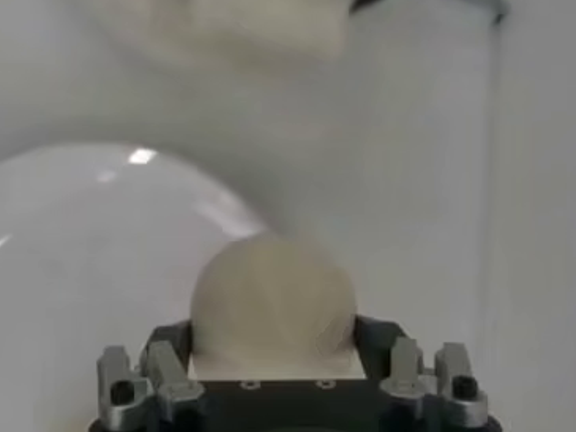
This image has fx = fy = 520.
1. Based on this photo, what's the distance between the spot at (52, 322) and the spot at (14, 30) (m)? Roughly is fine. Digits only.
0.22
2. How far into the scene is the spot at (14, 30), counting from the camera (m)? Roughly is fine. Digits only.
0.37
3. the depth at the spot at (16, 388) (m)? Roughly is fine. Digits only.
0.36
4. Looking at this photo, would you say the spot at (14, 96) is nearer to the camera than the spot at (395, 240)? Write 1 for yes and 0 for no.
1
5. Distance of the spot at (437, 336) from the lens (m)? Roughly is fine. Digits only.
0.52
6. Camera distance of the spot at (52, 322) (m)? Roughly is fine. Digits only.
0.37
